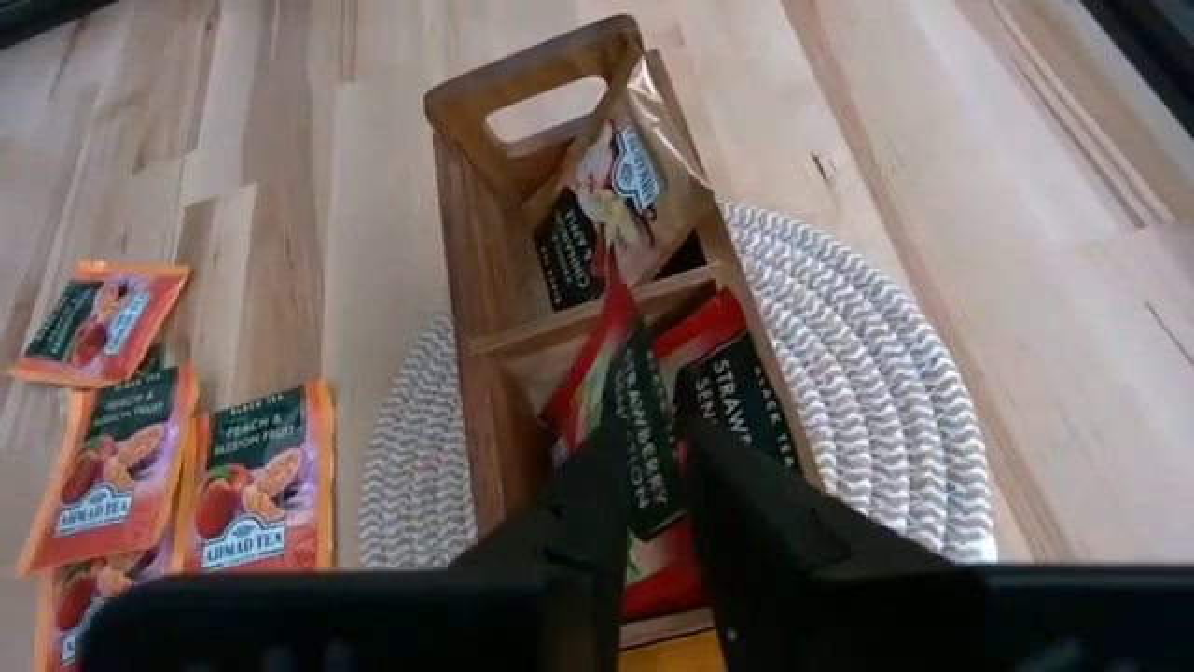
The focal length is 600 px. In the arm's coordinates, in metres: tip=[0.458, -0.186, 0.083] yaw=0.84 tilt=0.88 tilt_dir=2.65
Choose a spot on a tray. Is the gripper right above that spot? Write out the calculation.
Tray: at (512, 335)
Where the gripper would land: (680, 461)
Offset right in the image ≈ -0.046 m
Offset up in the image ≈ 0.042 m
Image right, in the arm's axes = (cos(yaw), sin(yaw)) = (cos(0.84), sin(0.84)) = (0.667, 0.745)
Image up, in the arm's axes = (-sin(yaw), cos(yaw)) = (-0.745, 0.667)
Move = offset right × image right + offset up × image up = -0.046 × (0.667, 0.745) + 0.042 × (-0.745, 0.667) = (-0.062, -0.006) m
Target = tip + move = (0.458, -0.186) + (-0.062, -0.006) = (0.396, -0.192) m
Distance to move = √((-0.062)² + (-0.006)²) = 0.062 m
Lined up (within 0.02 m)? 0.062 ≥ 0.02, so no
